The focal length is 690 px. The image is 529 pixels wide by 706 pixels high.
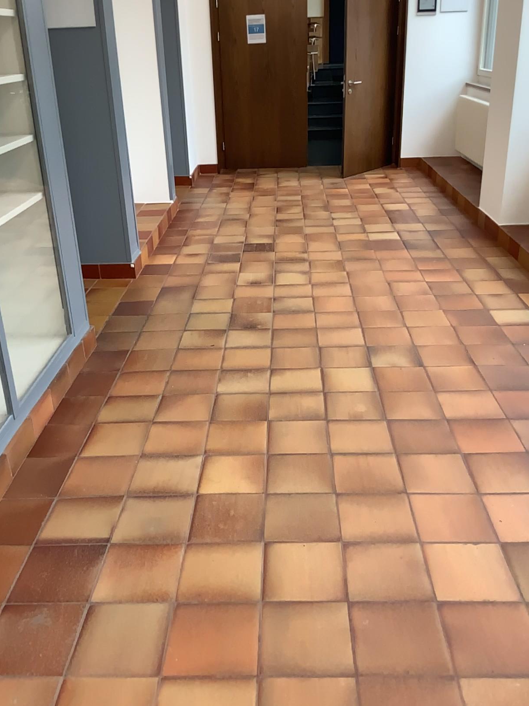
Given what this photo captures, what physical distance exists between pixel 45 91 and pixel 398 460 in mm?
2219

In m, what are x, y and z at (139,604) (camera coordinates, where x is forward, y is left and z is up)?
(2.02, 0.36, -0.72)

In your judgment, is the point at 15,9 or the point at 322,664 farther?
the point at 15,9

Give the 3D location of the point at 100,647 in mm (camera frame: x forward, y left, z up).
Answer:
(1885, 438, -785)

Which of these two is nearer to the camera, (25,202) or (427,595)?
(427,595)

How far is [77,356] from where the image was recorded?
3.52 m

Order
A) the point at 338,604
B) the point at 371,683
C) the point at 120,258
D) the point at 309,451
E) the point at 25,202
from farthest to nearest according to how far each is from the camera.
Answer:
1. the point at 120,258
2. the point at 25,202
3. the point at 309,451
4. the point at 338,604
5. the point at 371,683

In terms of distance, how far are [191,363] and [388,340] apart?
104 centimetres

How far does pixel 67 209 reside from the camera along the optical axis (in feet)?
11.0

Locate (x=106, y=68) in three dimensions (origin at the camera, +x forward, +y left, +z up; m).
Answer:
(4.34, 1.00, 1.81)

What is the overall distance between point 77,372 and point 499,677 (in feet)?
7.67

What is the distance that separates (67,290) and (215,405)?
1.02 metres

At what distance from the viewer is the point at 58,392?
322 cm

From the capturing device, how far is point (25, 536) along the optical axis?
2.31m

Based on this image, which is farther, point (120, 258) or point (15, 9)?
point (120, 258)

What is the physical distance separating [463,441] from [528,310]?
1553 millimetres

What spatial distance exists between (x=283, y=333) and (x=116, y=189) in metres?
1.65

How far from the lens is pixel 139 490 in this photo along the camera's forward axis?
8.30 feet

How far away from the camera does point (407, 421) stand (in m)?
2.92

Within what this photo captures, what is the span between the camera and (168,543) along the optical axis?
7.44 ft

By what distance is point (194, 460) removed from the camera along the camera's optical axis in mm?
2695

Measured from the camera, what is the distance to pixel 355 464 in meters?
2.64

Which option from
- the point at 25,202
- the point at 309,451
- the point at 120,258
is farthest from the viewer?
the point at 120,258
